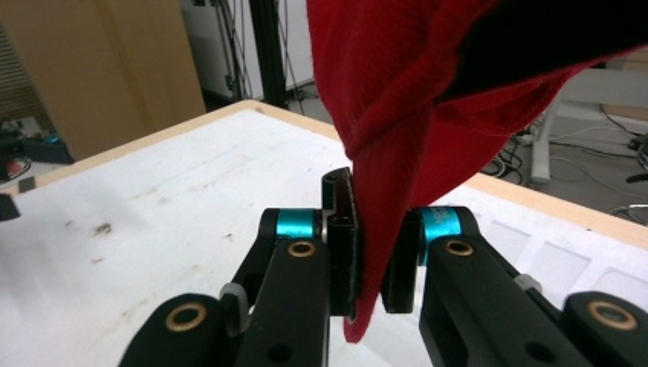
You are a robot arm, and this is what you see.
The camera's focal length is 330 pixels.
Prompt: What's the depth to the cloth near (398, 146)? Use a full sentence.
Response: Measured from the camera, the cloth near (398, 146) is 7 centimetres away.

